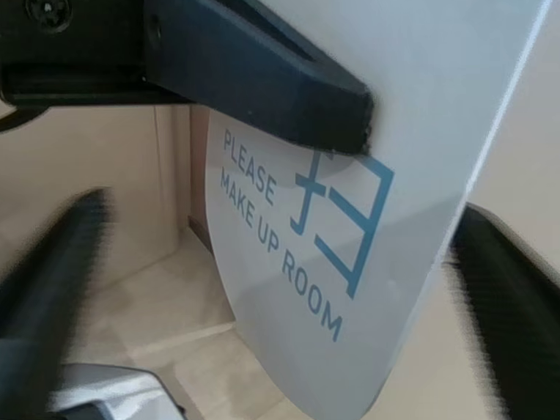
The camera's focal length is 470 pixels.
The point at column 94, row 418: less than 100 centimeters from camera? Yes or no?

yes

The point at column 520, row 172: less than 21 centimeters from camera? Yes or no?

no

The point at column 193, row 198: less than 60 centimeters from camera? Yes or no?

no

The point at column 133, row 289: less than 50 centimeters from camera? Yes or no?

no

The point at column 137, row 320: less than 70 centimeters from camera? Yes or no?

no

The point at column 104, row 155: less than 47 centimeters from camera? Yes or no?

no

